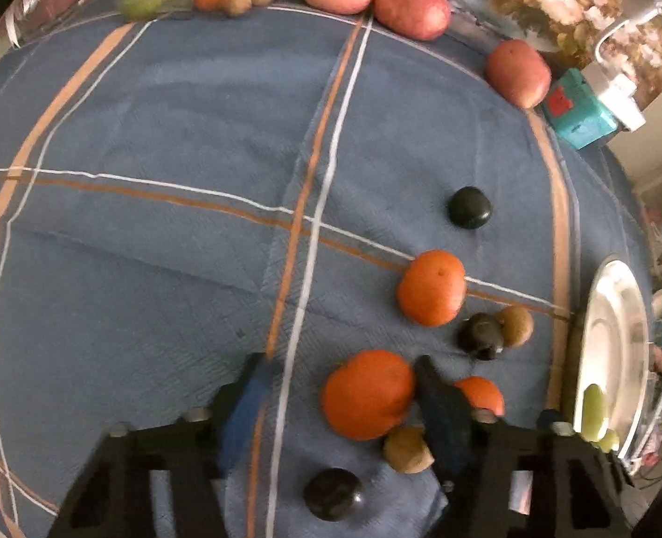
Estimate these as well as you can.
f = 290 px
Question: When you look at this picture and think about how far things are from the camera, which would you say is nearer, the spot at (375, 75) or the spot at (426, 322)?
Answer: Should be the spot at (426, 322).

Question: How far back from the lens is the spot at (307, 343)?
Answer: The spot at (307, 343) sits about 4.8 inches away.

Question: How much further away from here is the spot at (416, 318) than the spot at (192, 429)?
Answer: by 2.2 inches

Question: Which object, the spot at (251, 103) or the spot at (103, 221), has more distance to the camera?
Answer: The more distant is the spot at (251, 103).

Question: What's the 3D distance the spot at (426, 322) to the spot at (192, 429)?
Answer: approx 4.0 inches

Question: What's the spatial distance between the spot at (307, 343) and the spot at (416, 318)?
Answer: 1.9 inches or so.

